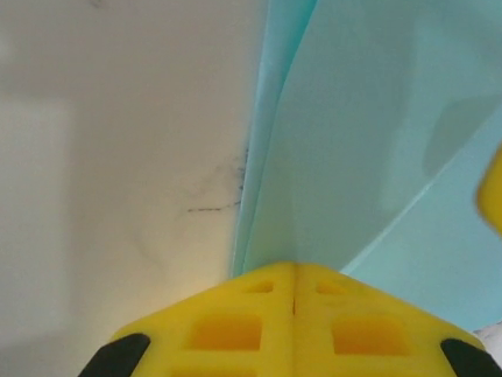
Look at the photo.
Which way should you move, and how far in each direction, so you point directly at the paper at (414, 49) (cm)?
right: 2.5 cm and up: 4.3 cm
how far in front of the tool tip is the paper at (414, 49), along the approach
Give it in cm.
2.7 cm
